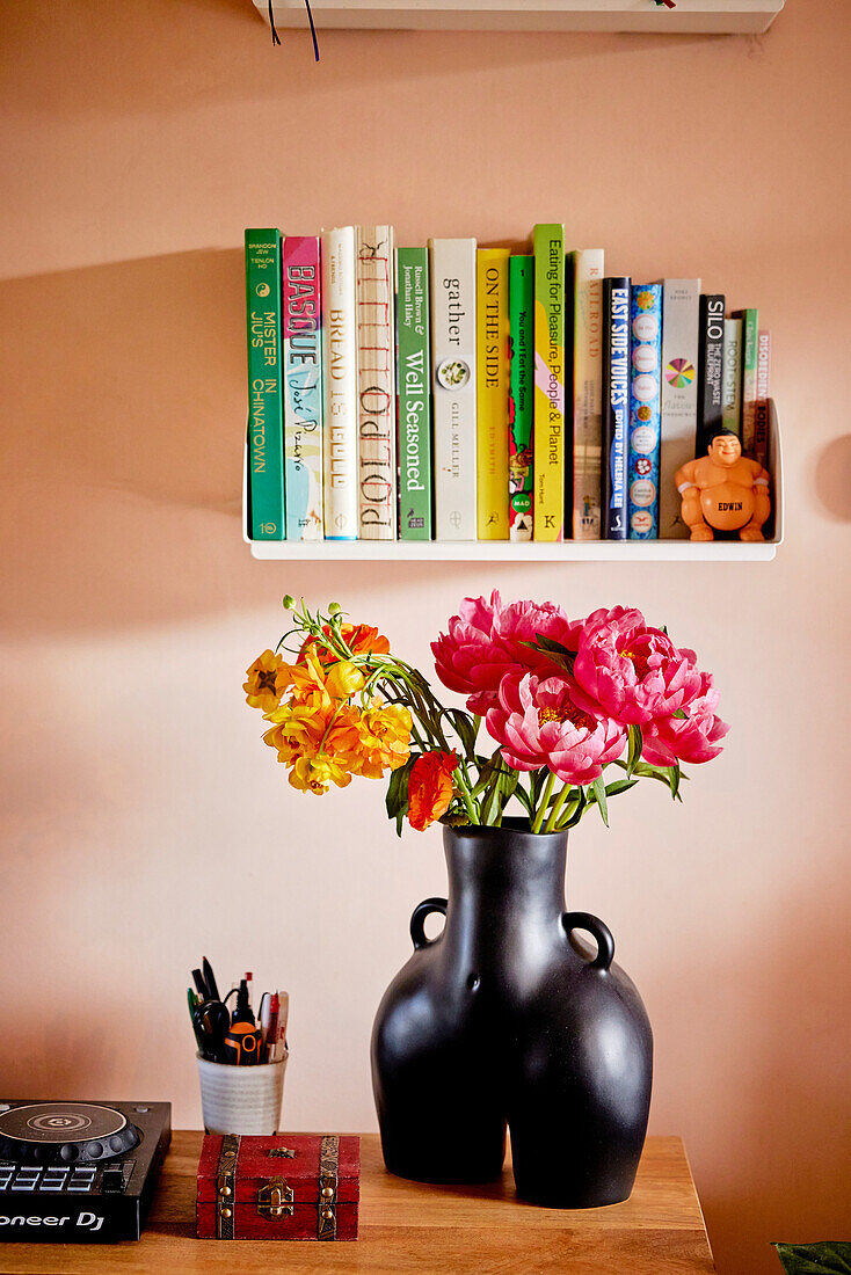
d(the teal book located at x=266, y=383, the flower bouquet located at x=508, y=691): 0.4 m.
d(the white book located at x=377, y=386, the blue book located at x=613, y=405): 0.2 m.
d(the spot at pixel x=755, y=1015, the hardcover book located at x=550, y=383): 0.6 m.
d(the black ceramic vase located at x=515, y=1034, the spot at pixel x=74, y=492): 0.7 m.
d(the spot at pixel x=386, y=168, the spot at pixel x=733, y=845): 0.7 m.
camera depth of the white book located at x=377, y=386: 1.4 m.
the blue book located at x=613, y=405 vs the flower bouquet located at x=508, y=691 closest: The flower bouquet.
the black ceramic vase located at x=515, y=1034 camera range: 1.2 m.
